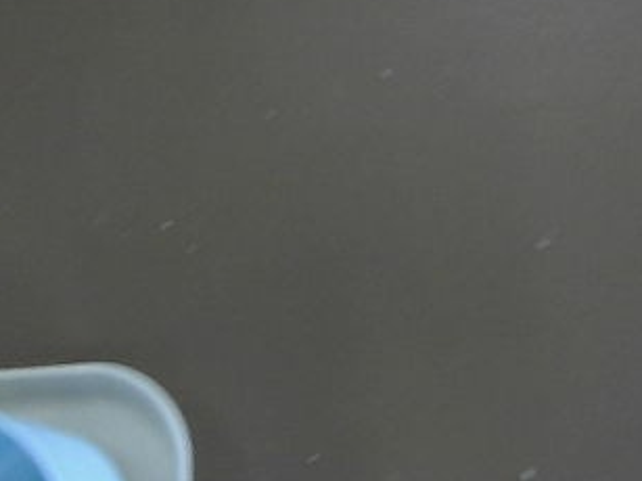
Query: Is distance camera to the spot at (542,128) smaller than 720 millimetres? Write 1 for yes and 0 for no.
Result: 1
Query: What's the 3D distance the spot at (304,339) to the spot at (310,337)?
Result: 2 millimetres
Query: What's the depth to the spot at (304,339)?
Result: 341 millimetres
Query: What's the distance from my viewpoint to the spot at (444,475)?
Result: 328 millimetres
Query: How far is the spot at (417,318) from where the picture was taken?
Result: 338 millimetres
